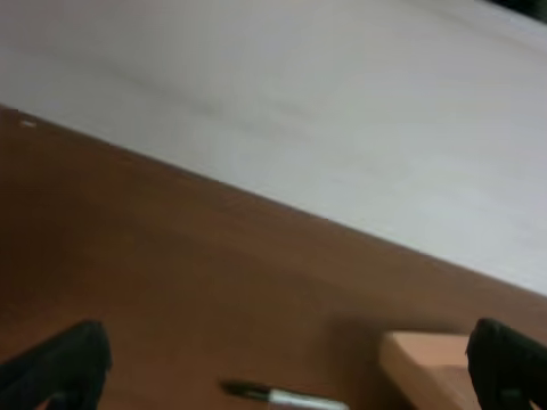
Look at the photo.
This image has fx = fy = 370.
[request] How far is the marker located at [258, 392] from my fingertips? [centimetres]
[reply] 33.2
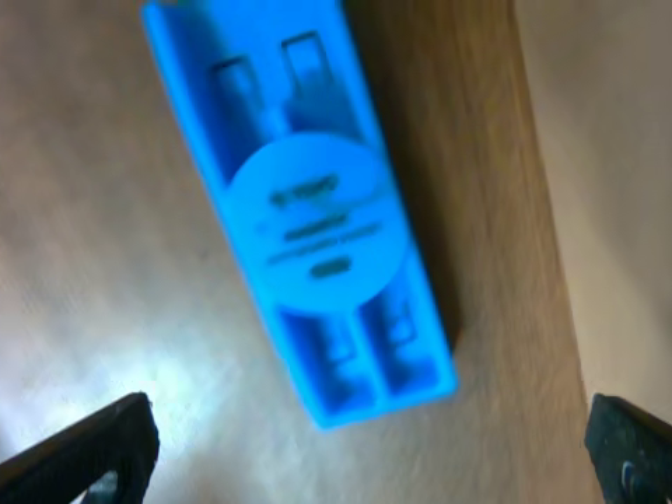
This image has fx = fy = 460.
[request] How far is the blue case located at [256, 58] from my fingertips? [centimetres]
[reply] 10.3
